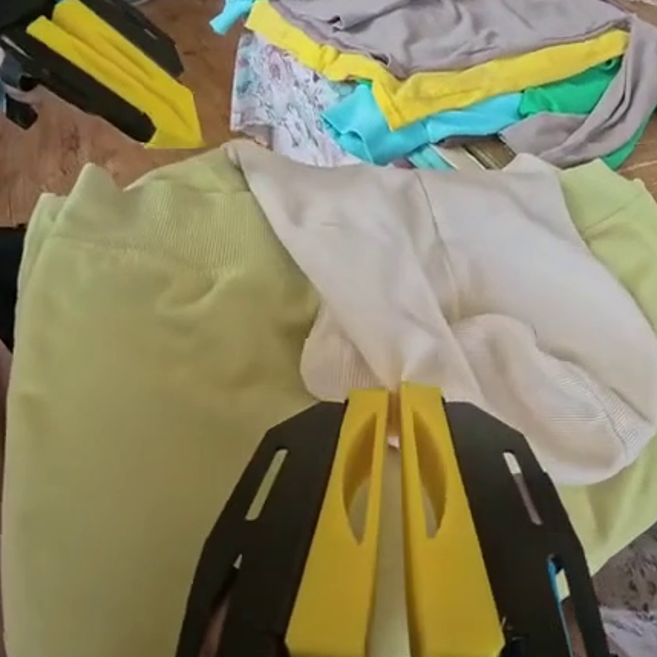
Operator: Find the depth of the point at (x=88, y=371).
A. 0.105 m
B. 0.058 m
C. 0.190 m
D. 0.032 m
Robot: C. 0.190 m
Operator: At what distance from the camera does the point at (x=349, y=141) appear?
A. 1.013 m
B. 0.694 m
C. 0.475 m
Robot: C. 0.475 m
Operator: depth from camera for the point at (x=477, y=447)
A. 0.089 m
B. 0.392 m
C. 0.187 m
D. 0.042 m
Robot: A. 0.089 m
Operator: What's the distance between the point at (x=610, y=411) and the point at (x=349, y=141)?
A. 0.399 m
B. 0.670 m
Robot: A. 0.399 m
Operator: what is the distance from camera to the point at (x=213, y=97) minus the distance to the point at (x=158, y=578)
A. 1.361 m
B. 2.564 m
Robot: A. 1.361 m
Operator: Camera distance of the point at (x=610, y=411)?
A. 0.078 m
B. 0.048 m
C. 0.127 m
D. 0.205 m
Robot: D. 0.205 m
